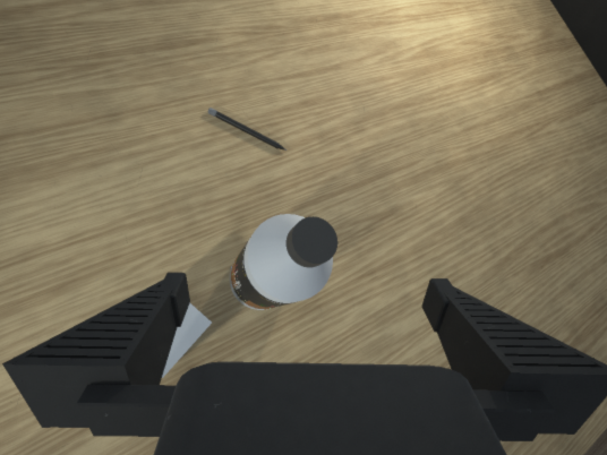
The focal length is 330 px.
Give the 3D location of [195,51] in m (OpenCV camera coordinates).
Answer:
(-0.132, -0.214, 0.401)

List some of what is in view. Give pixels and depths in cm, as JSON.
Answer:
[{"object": "pen", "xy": [245, 129], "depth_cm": 38.6}, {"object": "bottle", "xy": [280, 259], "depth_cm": 21.6}]

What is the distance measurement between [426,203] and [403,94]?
170mm

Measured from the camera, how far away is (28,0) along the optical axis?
0.352 metres

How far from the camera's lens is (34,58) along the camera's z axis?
33.6 centimetres

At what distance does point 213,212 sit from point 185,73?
175mm

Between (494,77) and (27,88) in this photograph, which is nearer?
(27,88)

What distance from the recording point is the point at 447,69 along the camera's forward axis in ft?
1.786

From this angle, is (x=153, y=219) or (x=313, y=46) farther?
(x=313, y=46)

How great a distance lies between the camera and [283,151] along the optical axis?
15.81 inches

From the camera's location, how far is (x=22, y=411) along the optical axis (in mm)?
253

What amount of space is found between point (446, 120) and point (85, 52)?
0.480 metres

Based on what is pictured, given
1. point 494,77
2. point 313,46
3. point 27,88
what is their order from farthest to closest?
point 494,77
point 313,46
point 27,88

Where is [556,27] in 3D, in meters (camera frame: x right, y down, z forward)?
(0.505, -0.399, 0.689)

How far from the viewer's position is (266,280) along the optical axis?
0.227 m

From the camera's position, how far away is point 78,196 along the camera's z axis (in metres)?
0.312

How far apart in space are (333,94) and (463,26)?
12.65 inches

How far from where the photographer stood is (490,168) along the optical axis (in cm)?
51.1
